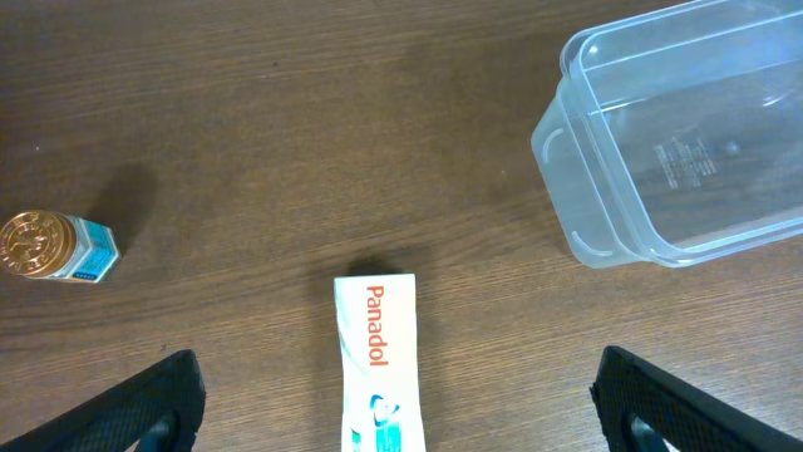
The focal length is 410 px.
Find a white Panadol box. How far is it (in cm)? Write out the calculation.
Position in the image: (377, 364)
Endpoints: (343, 365), (417, 362)
Size in the image = √((417 − 343)² + (365 − 362)²) = 74 px
True size ≈ 4.3 cm
Distance = focal length × true size / size in the image = 410 × 4.3 / 74 = 23.8 cm
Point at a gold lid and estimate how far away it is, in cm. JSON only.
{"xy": [50, 245], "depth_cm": 23.1}
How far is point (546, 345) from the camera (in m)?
0.27
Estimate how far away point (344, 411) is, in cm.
23.5
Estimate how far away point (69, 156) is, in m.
0.30
